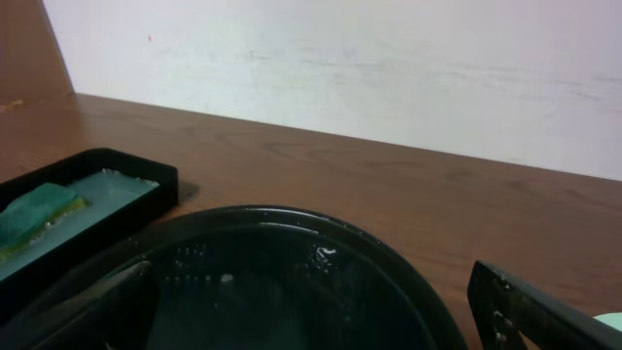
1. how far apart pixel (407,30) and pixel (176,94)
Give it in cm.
That's roughly 54.7 centimeters.
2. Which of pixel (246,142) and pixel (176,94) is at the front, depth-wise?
Pixel (246,142), by the look of it.
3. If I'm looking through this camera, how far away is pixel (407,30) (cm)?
Maybe 50.9 centimeters.
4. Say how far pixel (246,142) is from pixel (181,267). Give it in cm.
Somewhere around 32.3 centimeters.
